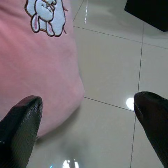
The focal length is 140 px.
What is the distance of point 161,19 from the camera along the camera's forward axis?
1.060 metres

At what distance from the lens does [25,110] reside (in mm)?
73

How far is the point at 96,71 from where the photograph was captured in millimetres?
895

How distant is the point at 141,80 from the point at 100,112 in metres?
0.343

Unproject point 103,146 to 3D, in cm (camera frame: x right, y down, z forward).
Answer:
(9.1, 30.0, 68.1)

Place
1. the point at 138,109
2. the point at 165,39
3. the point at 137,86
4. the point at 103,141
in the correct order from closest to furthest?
the point at 138,109
the point at 103,141
the point at 137,86
the point at 165,39

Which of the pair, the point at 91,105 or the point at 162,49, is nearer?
the point at 91,105

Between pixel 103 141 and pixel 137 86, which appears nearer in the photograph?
pixel 103 141

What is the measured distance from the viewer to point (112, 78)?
2.888 ft

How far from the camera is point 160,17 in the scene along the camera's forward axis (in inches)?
41.56

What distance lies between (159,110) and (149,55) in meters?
1.017

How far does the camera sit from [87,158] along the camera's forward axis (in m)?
0.650

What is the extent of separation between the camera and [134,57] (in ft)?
3.177

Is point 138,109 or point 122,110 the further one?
point 122,110

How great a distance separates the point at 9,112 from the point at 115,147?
2.295 ft

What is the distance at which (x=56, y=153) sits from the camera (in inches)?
25.56

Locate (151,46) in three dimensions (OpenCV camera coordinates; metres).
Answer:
(0.479, -0.268, 1.026)

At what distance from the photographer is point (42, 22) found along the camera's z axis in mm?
252

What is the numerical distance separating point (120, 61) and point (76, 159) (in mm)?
638

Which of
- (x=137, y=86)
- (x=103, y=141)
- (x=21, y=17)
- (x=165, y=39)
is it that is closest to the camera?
(x=21, y=17)

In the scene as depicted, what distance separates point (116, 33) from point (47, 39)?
0.900 metres

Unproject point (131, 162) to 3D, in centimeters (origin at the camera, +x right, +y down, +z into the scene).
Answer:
(21.5, 35.9, 66.0)

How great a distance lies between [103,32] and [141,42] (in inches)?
11.01
